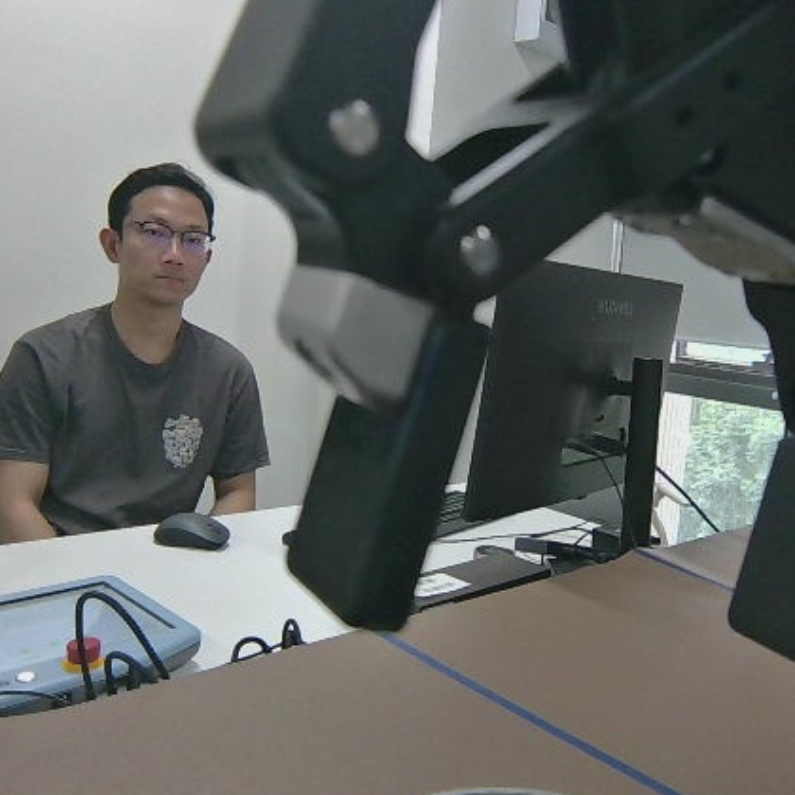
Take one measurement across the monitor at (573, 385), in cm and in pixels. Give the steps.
Real size ~ 30.8 cm
Edge pixels: (557, 501), (591, 269)
Apparent size = sqrt((591 - 557)**2 + (501 - 269)**2) = 234 px
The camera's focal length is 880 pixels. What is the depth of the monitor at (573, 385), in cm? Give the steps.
Depth = focal length * real size / apparent size = 880 * 30.8 / 234 = 115.8 cm
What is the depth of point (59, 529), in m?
1.501
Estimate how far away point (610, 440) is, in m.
1.254
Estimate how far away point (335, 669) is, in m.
0.688
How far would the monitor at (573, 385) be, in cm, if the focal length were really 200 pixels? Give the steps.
Depth = focal length * real size / apparent size = 200 * 30.8 / 234 = 26.3 cm
